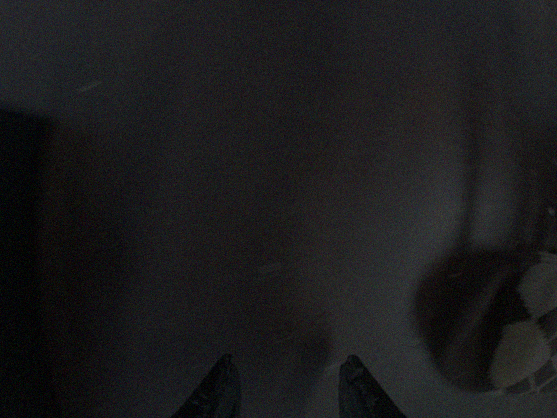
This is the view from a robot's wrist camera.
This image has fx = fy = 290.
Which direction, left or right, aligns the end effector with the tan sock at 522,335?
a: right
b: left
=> a
